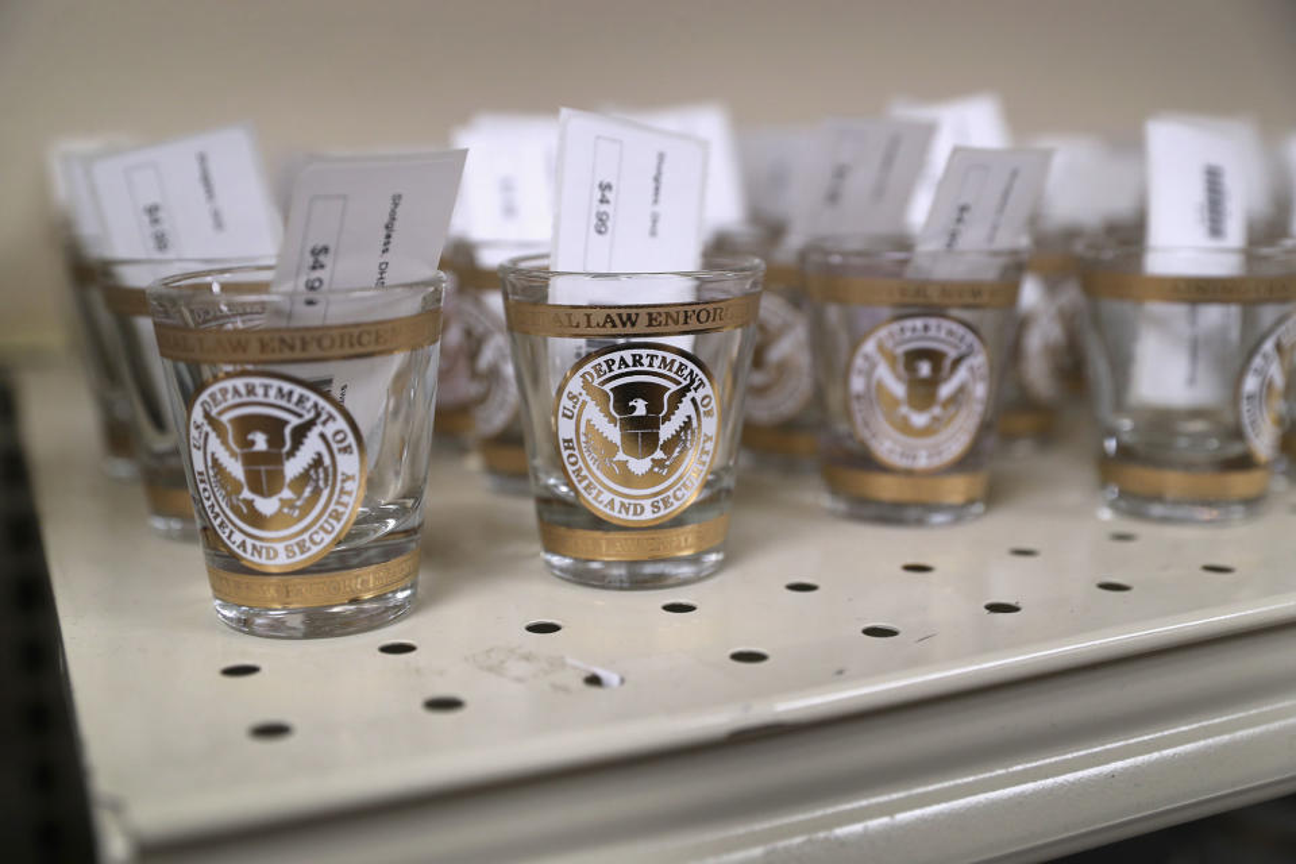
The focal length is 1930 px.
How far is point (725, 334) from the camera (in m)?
0.34
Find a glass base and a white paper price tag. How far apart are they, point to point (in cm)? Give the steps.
Glass base: at (317, 617), depth ≈ 31.3 cm
White paper price tag: at (1190, 223), depth ≈ 38.2 cm
Offset across the image ≈ 17.6 cm
Depth offset = 38.2 - 31.3 = 6.9 cm
Straight-line distance = √(offset across the image² + depth offset²) = √(17.6² + 6.9²) = 18.9 cm
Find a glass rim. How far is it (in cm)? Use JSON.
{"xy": [205, 281], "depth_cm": 32.9}
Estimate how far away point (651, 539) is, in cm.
33.4
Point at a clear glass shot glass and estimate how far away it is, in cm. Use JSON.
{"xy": [303, 443], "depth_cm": 30.2}
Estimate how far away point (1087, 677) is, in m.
0.31
